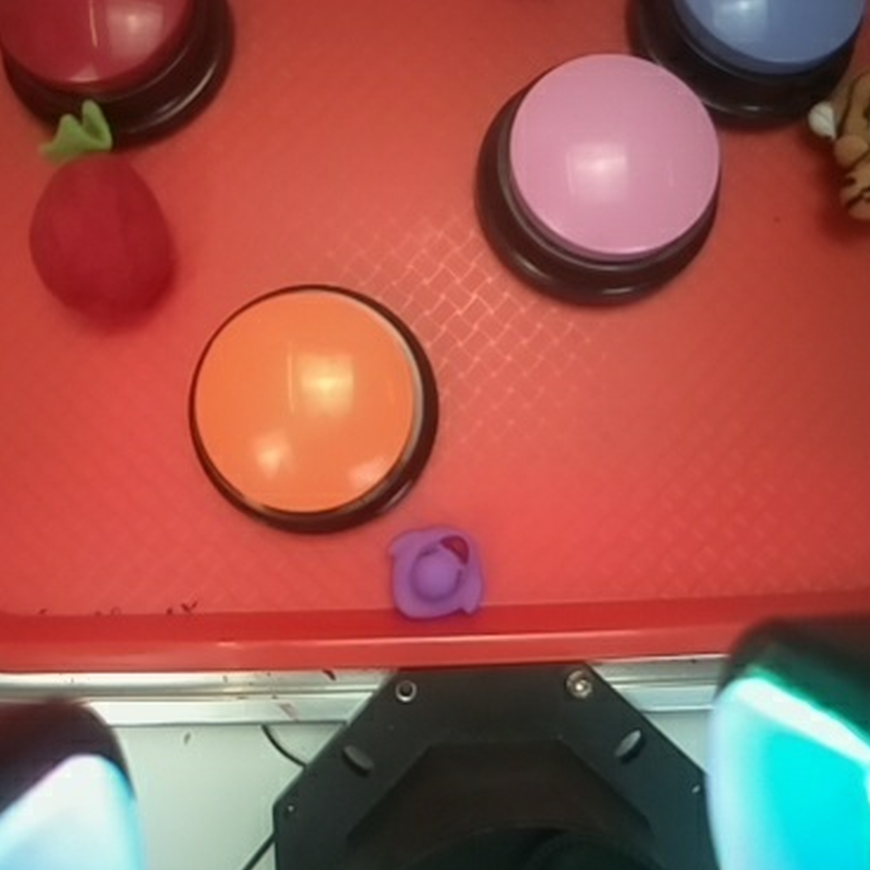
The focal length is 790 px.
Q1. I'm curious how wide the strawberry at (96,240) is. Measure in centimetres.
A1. Roughly 4.5cm.

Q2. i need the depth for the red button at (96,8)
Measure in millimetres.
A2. Roughly 260mm.

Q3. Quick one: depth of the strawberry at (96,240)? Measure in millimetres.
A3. Roughly 249mm.

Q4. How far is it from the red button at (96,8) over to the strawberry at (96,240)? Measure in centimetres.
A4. Roughly 8.7cm.

